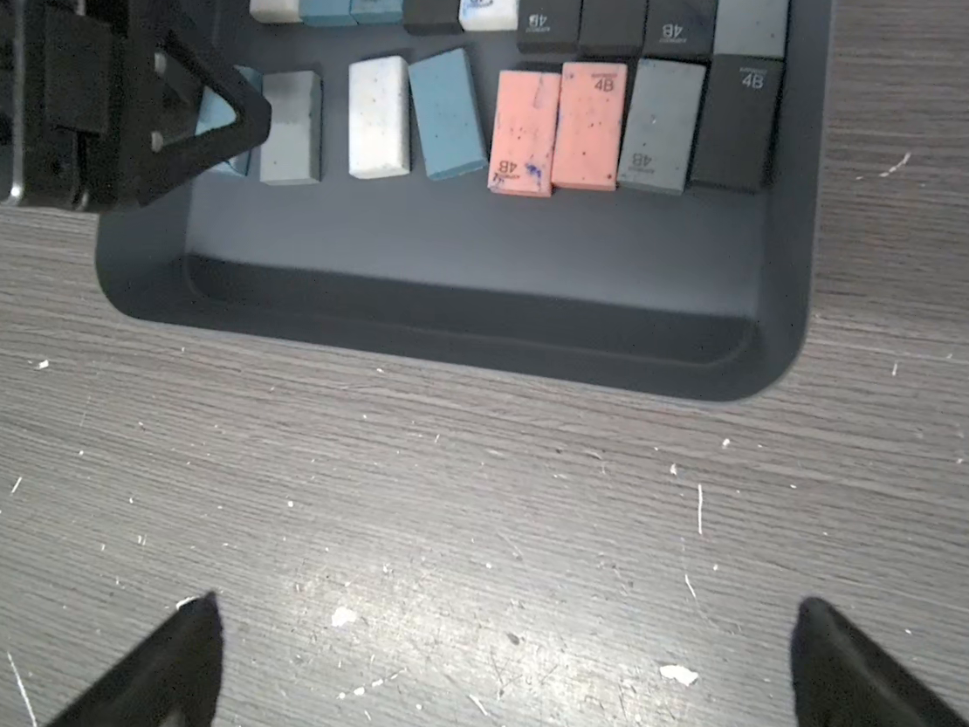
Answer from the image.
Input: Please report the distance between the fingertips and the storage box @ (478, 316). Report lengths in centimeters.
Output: About 15.5 cm.
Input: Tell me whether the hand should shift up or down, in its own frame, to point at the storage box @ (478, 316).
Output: Down.
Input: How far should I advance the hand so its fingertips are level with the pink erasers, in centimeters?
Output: 16.6 cm forward.
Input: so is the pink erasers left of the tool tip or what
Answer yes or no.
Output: no
